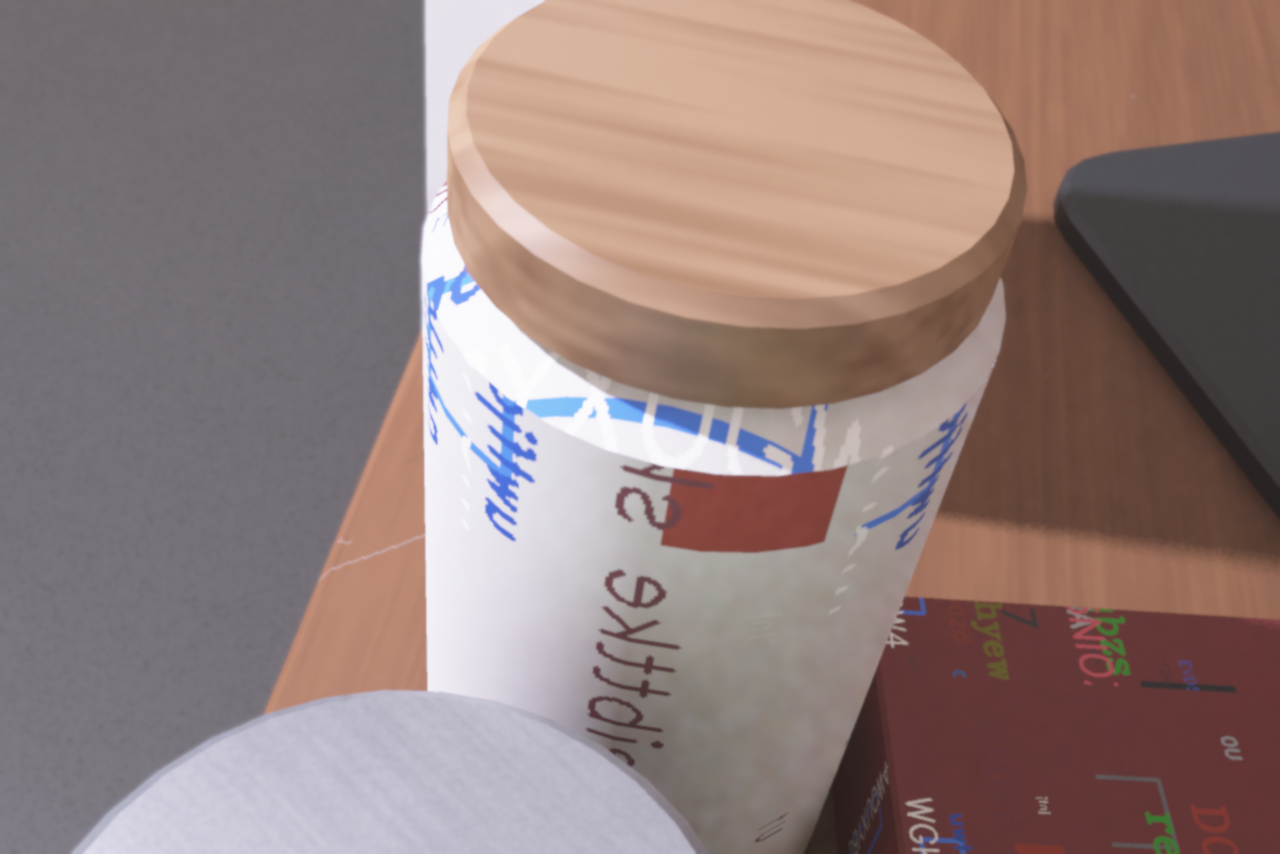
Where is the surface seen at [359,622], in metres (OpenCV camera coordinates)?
(-0.054, 0.038, 0.278)

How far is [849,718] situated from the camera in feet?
0.68

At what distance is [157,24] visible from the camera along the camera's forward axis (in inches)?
58.83

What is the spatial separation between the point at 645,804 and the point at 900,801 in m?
0.08

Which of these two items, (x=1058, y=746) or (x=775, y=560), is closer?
(x=775, y=560)

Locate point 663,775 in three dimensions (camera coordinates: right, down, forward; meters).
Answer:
(0.003, 0.046, 0.192)

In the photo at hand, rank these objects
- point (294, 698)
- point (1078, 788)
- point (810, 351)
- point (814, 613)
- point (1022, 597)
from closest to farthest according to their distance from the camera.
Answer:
point (810, 351), point (814, 613), point (1078, 788), point (294, 698), point (1022, 597)

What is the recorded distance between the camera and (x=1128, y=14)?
46.8cm

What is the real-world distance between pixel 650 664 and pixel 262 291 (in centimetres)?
112.0

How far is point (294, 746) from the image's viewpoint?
0.492 ft

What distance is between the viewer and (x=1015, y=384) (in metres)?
0.34

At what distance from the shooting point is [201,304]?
3.995ft

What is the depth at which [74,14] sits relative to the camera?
58.73 inches

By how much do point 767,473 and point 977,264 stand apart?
0.098ft

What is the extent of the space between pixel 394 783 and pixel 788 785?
2.94 inches

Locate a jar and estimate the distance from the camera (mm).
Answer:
(702, 377), 142 mm

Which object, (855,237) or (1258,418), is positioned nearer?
(855,237)

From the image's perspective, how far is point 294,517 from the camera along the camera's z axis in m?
1.07
